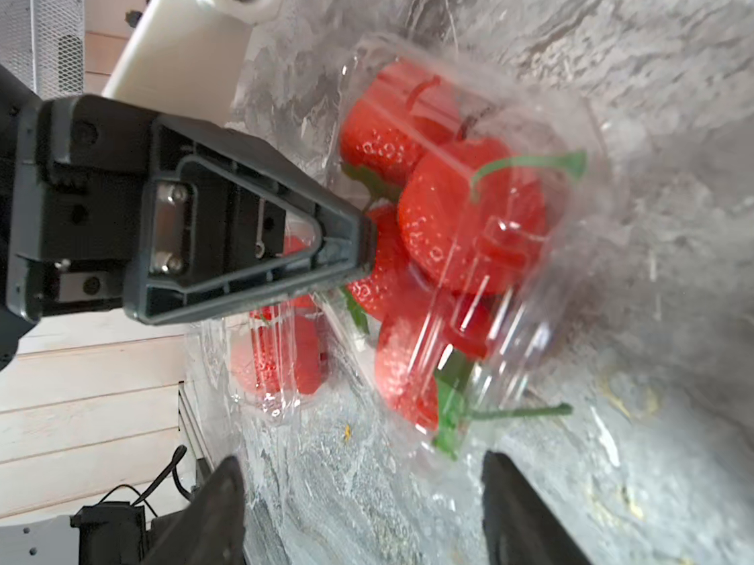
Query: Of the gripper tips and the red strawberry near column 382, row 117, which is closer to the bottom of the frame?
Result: The gripper tips are nearer the bottom of the frame than the red strawberry near column 382, row 117.
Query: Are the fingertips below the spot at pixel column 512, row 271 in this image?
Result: Yes.
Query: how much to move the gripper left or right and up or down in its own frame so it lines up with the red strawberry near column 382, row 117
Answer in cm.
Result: It's 0.3 cm right and 5.4 cm up.
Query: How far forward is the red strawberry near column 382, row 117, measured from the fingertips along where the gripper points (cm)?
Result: Still 7.2 cm.
